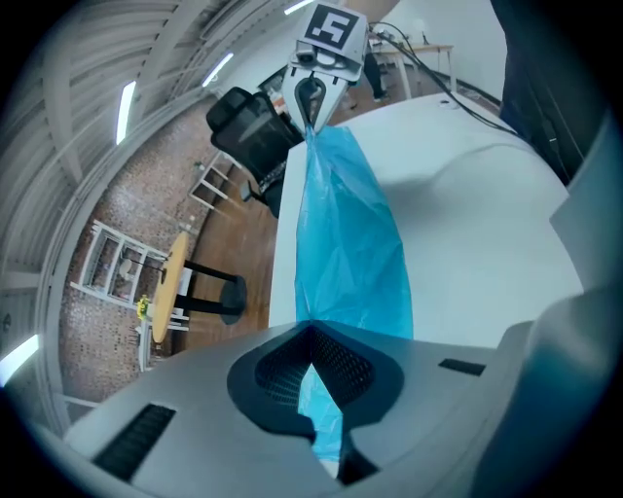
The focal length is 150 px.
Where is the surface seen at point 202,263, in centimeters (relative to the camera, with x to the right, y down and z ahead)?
(-194.6, 32.8, 236.1)

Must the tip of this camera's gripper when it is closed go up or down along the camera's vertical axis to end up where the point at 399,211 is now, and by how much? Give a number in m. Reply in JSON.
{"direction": "up", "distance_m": 0.104}

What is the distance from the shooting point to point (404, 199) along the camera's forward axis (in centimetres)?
19.8

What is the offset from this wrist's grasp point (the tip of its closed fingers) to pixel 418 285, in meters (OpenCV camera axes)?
(0.124, -0.005, 0.040)

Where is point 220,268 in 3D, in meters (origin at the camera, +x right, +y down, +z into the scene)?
(-1.272, 0.341, 1.925)

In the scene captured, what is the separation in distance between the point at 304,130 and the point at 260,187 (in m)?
1.02

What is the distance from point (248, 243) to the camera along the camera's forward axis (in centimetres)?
176.3

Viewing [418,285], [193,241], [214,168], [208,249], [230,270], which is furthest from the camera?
[214,168]

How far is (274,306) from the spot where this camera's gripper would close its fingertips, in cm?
16.2

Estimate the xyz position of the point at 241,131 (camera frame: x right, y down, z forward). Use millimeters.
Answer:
(-467, -799, 825)

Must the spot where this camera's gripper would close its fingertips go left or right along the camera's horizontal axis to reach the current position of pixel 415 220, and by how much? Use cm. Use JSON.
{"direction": "right", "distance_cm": 14.3}

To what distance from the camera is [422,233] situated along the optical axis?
0.551 feet

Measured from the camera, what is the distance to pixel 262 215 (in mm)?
1856

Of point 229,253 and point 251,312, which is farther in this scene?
point 229,253

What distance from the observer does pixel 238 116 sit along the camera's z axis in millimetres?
748

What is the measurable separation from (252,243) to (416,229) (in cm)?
175.0

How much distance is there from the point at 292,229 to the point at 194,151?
4723 millimetres

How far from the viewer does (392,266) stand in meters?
0.17

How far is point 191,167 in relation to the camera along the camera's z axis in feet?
9.47

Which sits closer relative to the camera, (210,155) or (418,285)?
(418,285)

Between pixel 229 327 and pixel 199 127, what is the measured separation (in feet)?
17.04

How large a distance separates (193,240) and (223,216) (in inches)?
41.70

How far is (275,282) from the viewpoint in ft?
0.87

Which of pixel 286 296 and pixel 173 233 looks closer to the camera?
pixel 286 296

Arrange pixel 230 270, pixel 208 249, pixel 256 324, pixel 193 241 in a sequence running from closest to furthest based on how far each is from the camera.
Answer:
pixel 256 324, pixel 230 270, pixel 208 249, pixel 193 241

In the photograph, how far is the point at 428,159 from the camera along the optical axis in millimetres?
196

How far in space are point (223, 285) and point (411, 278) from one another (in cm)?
206.0
